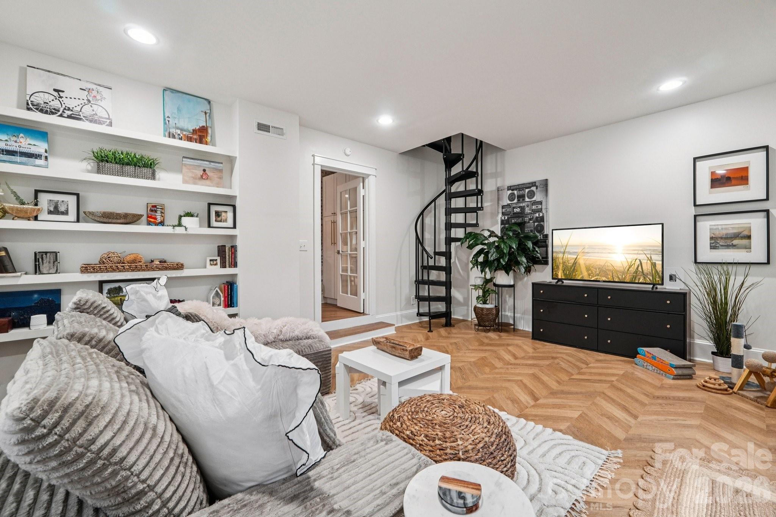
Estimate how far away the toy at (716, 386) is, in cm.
263.7
